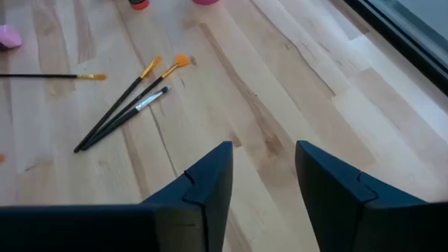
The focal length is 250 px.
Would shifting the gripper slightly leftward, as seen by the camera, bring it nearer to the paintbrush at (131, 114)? yes
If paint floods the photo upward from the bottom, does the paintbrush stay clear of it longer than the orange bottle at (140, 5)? no
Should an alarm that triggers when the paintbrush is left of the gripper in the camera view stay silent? no
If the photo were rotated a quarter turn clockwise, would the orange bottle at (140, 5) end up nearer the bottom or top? top
